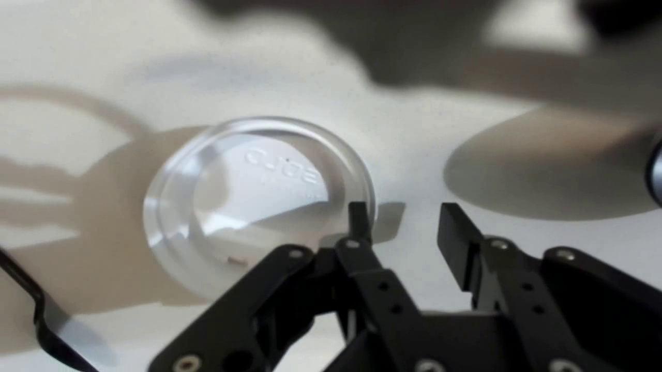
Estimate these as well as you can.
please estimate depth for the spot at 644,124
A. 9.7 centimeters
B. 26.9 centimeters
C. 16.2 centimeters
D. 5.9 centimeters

C. 16.2 centimeters

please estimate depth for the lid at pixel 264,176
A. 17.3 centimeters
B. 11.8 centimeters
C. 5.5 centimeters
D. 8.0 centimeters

A. 17.3 centimeters

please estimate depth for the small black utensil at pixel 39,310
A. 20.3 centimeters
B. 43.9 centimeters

A. 20.3 centimeters

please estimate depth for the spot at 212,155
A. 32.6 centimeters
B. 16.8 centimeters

B. 16.8 centimeters

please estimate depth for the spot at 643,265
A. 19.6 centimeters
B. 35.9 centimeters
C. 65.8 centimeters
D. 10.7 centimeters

A. 19.6 centimeters

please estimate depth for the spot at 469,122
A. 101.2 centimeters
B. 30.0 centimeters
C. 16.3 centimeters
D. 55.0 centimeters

C. 16.3 centimeters

